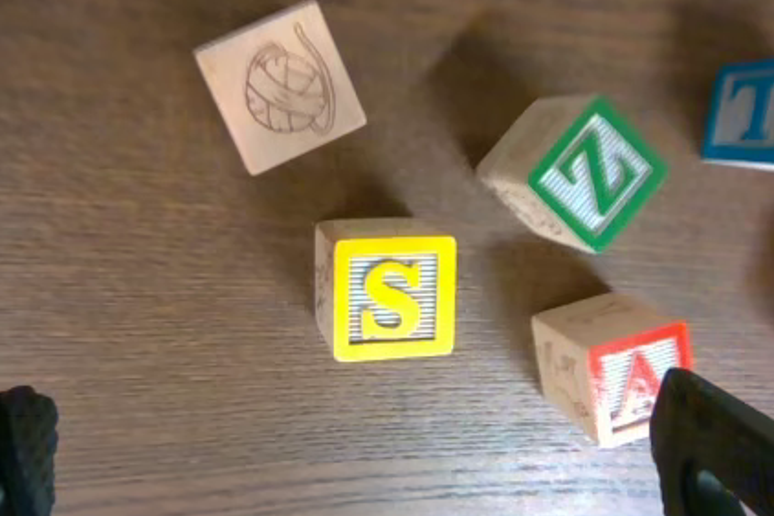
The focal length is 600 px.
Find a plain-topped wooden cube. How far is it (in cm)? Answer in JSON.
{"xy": [609, 344], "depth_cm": 16.0}
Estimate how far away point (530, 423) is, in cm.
19.3
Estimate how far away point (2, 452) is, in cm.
8.1
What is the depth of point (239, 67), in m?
0.14
